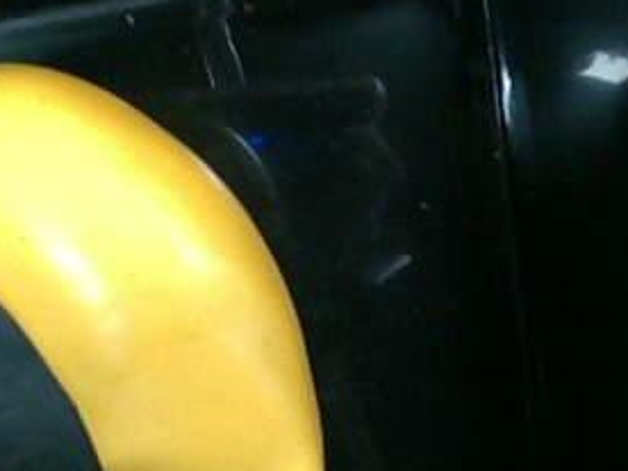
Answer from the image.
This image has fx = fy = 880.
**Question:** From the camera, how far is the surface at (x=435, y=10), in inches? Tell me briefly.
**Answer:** Roughly 8.1 in.

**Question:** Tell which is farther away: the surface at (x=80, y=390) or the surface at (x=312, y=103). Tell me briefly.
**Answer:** I think the surface at (x=312, y=103).

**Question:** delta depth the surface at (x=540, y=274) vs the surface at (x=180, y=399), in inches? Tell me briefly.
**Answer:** 2.9 in more distance.

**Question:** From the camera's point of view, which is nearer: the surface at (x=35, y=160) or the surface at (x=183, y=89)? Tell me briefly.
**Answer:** It looks like the surface at (x=35, y=160) is nearer.

